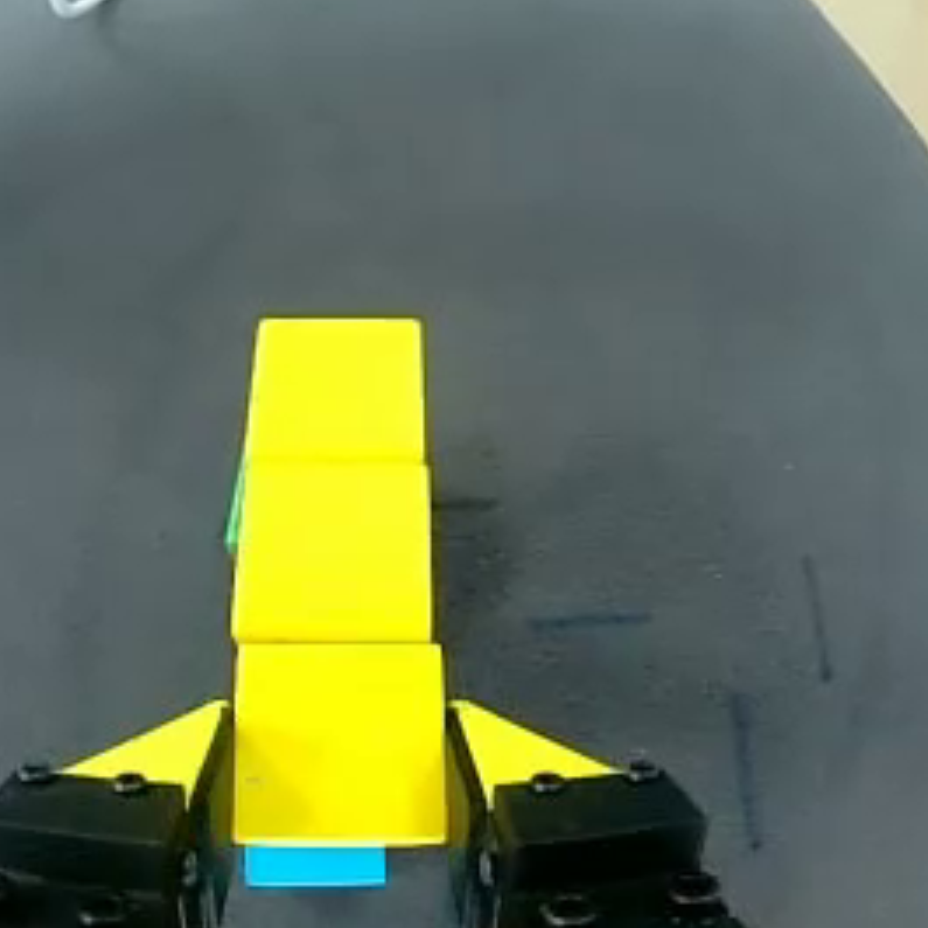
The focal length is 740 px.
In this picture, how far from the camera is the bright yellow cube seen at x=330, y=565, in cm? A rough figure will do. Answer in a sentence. The range from the camera to the bright yellow cube seen at x=330, y=565 is 11 cm.
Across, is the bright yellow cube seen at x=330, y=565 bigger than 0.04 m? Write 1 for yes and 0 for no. 0
